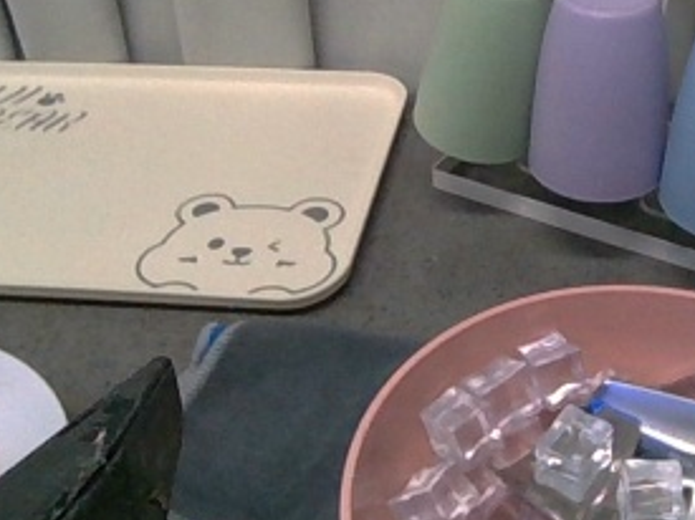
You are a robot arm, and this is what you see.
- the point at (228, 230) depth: 63.6 cm
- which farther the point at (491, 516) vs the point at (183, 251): The point at (183, 251)
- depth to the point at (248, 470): 46.8 cm
